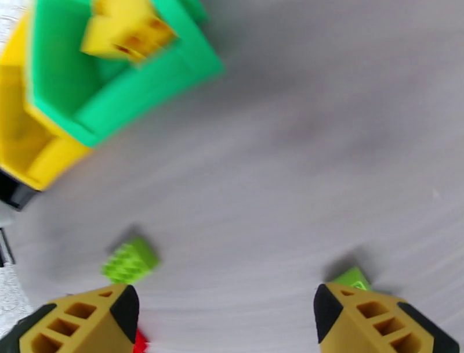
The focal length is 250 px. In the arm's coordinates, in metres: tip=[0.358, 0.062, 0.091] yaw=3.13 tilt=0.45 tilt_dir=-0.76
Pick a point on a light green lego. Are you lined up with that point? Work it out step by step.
Light green lego: at (134, 260)
Spot straight below the gripper: (273, 230)
Gap right in the image ≈ -0.111 m
Gap up in the image ≈ -0.036 m
Image right, in the arm's axes = (cos(yaw), sin(yaw)) = (cos(3.13), sin(3.13)) = (-1.000, 0.012)
Image up, in the arm's axes = (-sin(yaw), cos(yaw)) = (-0.012, -1.000)
Move = gap right × image right + gap up × image up = -0.111 × (-1.000, 0.012) + (-0.036) × (-0.012, -1.000) = (0.111, 0.035) m
Target = tip + move = (0.358, 0.062) + (0.111, 0.035) = (0.469, 0.097) m
Length of the move = √(0.111² + 0.035²) = 0.116 m
Lined up (within 0.02 m)? 0.116 ≥ 0.02, so no
